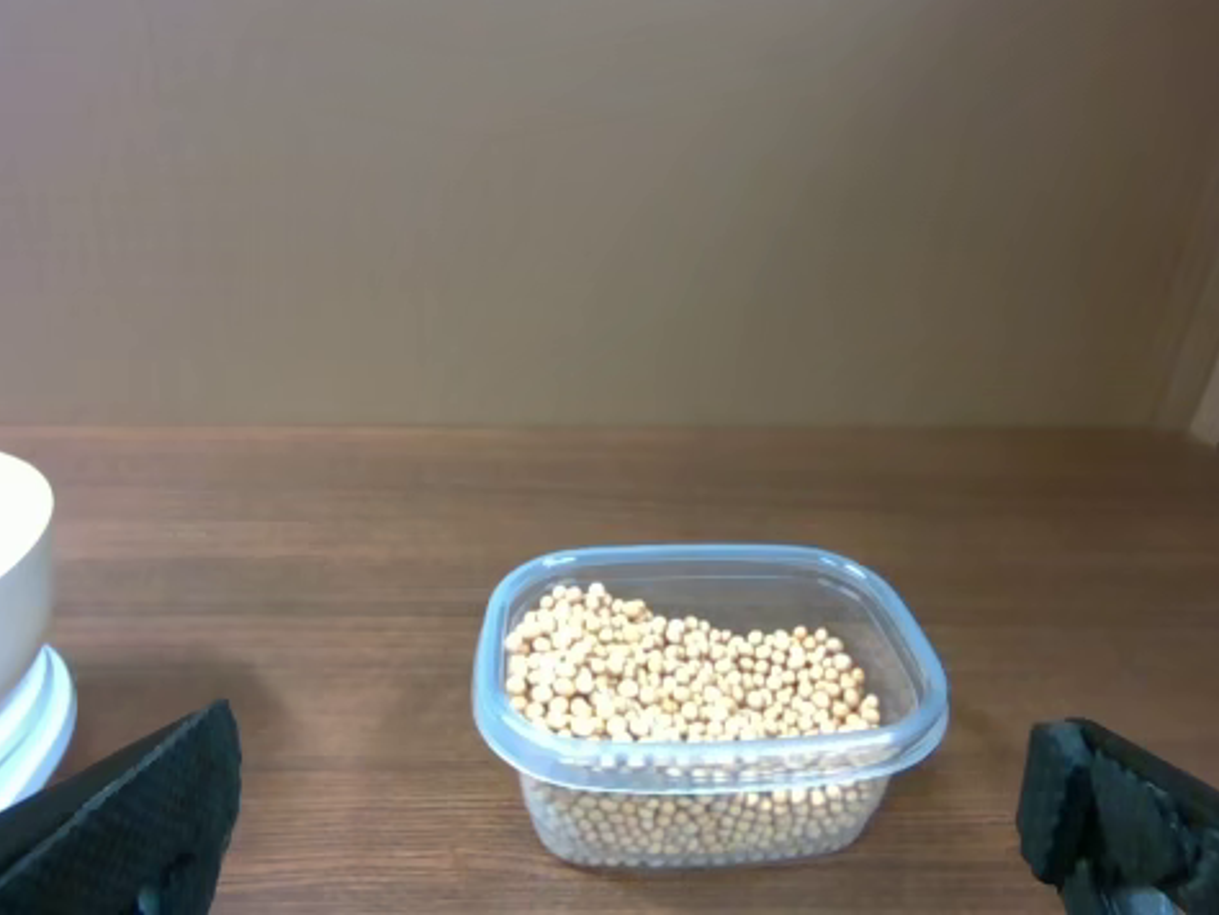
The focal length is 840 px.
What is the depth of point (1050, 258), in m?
0.618
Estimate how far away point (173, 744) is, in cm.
8.1
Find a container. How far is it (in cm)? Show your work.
Location: (639, 803)
Edge pixels: (474, 706), (947, 706)
Size in pixels = 947 − 474 = 473 px
Real size ≈ 15.5 cm
Distance = focal length × real size ÷ size in pixels = 840 × 15.5 ÷ 473 = 27.5 cm
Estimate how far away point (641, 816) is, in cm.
26.7
